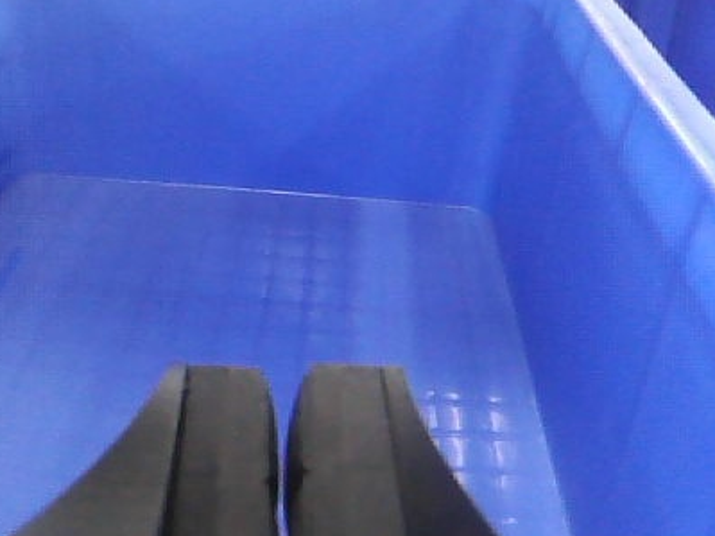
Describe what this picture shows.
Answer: A robot gripper's two dark fingers point down into an empty blue plastic bin.
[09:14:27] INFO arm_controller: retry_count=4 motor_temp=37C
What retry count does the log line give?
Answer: The log line gives a retry count of 4.
What depth does the camera see the blue bin at x=651, y=128 at? Roughly is fine. Spell it out.
Answer: Thirty centimetres
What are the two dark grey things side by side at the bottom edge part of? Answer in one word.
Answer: Gripper
Does the spot at x=271, y=25 fall at a range of less than 120 centimetres from the camera? True or false?
Answer: True
Which object lies further away from the lens, the spot at x=407, y=264 or the spot at x=653, y=156?
Answer: The spot at x=407, y=264
